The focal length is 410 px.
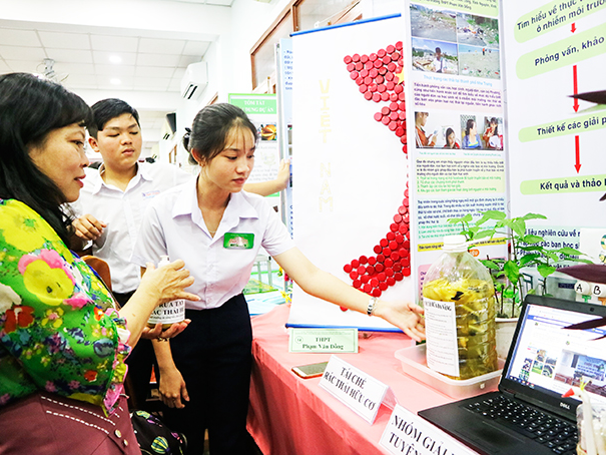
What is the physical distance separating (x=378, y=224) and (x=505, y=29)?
0.81m

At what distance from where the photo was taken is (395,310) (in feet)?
4.17

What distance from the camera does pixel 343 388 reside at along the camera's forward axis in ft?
3.27

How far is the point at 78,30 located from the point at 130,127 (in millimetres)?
3873

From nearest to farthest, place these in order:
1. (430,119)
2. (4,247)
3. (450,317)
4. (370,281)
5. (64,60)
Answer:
1. (4,247)
2. (450,317)
3. (430,119)
4. (370,281)
5. (64,60)

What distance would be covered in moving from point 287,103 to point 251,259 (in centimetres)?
101

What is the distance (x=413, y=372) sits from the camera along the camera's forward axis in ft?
3.54

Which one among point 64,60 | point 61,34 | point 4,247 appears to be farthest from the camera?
point 64,60

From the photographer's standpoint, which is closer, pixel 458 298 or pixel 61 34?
pixel 458 298

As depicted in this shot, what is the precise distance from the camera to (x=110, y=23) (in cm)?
468

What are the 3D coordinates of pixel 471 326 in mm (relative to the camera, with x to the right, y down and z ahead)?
(375, 220, 924)

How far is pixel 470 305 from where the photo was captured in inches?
36.1

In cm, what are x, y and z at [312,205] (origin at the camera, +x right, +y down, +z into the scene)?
(4, -8, 162)

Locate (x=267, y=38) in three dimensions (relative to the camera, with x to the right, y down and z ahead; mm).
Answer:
(-371, -1997, 4363)

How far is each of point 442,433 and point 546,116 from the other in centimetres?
112

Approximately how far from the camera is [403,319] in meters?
1.24

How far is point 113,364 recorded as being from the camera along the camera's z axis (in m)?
0.79

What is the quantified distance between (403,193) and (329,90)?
498 mm

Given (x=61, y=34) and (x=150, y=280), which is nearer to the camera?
(x=150, y=280)

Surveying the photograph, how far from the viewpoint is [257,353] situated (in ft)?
4.85

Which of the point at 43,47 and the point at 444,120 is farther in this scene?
the point at 43,47

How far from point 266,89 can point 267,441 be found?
3446 mm

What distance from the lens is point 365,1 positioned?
7.07 ft
